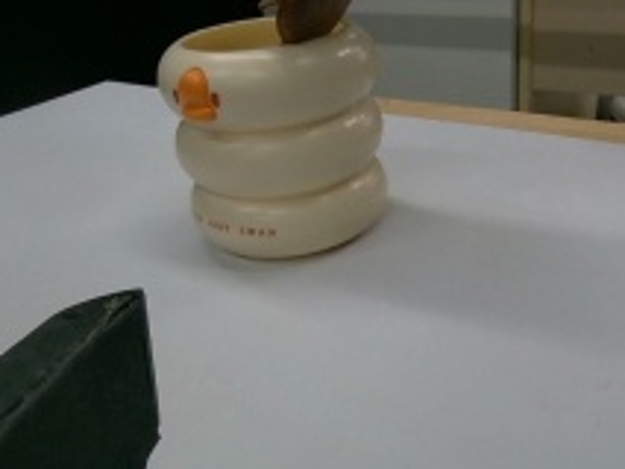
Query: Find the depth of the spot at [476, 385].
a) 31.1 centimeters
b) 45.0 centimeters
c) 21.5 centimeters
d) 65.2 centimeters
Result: c
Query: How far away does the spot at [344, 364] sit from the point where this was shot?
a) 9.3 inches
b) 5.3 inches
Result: a
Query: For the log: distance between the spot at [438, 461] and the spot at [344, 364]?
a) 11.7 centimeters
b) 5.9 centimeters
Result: b
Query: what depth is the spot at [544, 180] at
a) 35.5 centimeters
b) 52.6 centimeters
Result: a
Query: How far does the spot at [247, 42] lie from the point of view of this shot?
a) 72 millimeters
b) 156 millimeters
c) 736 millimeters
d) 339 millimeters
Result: d
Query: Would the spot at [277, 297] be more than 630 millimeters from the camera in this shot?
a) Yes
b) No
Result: b
